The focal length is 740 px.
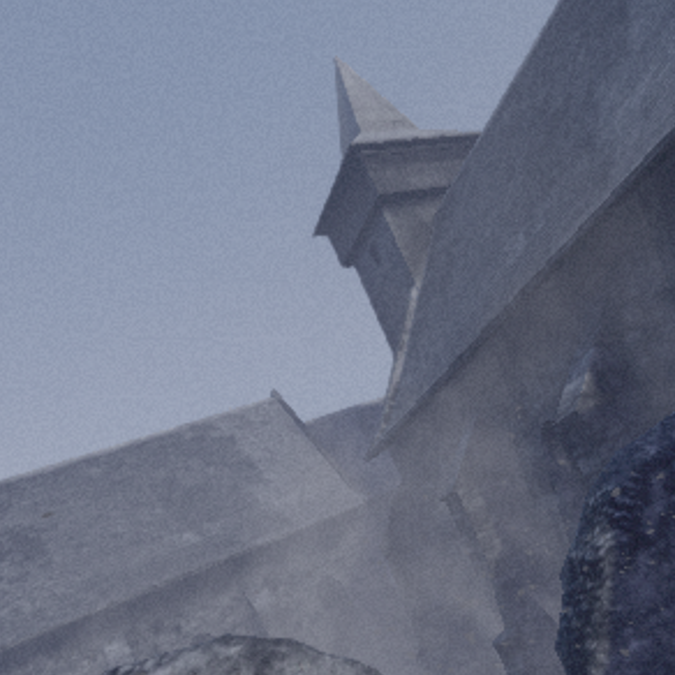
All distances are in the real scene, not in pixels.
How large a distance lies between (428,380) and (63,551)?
15.2m

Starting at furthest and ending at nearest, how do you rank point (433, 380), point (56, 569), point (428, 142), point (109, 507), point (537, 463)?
point (109, 507) > point (56, 569) > point (428, 142) > point (433, 380) > point (537, 463)

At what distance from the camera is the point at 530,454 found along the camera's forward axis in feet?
43.1

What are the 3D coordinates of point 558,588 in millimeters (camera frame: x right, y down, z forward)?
(4200, 4762, 13164)

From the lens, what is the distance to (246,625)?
78.2ft

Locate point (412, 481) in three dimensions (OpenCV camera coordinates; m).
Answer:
(1.96, 3.63, 18.11)

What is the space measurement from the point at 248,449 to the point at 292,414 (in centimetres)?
250

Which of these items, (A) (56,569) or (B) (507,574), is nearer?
(B) (507,574)

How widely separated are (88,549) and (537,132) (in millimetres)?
19420

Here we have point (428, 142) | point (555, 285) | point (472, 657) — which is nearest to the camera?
point (555, 285)

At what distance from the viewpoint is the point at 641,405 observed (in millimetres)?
10242

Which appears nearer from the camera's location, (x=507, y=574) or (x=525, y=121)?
(x=507, y=574)

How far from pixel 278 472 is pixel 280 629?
6.45 m

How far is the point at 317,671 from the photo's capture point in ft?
20.4

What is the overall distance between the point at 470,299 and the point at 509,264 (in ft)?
6.52

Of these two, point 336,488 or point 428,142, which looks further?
point 336,488

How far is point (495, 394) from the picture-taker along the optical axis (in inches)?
542

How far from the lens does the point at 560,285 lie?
11336 mm

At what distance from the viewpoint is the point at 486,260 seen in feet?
48.6

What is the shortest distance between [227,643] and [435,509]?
11.5 m

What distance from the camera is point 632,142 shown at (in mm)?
9582

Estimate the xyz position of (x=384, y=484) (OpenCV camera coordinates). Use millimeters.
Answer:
(1919, 5554, 27414)

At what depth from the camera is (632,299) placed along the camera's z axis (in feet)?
32.7
